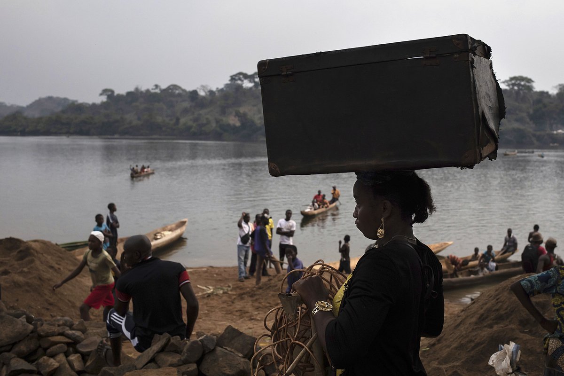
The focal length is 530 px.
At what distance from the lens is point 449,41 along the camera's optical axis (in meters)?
1.81

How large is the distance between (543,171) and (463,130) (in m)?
56.4

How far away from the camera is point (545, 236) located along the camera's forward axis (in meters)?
23.9

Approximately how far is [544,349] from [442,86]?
2589 mm

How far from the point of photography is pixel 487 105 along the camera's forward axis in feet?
6.63

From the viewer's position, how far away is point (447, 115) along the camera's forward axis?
186cm

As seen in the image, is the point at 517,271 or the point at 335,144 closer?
the point at 335,144

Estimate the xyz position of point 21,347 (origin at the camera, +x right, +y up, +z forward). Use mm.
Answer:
(-2615, -1599, 5352)

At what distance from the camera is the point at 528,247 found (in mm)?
9961

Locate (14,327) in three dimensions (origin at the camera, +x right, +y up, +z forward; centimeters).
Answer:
(-267, -140, 531)

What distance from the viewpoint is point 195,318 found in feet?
15.9

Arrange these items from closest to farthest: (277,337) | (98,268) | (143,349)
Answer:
1. (277,337)
2. (143,349)
3. (98,268)

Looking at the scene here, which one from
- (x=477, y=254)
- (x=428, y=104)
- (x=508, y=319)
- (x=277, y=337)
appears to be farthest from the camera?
(x=477, y=254)

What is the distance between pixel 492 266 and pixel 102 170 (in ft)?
166

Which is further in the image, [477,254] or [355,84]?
[477,254]

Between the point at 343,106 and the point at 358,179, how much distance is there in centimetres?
32

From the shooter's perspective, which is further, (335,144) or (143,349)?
(143,349)

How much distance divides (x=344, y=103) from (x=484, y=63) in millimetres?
589

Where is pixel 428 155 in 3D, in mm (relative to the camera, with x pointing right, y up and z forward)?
(519, 114, 1881)

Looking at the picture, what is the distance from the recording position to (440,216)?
94.8 feet

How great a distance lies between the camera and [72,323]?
6168mm

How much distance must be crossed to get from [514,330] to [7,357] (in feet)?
16.8

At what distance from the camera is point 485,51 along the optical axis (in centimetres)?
213
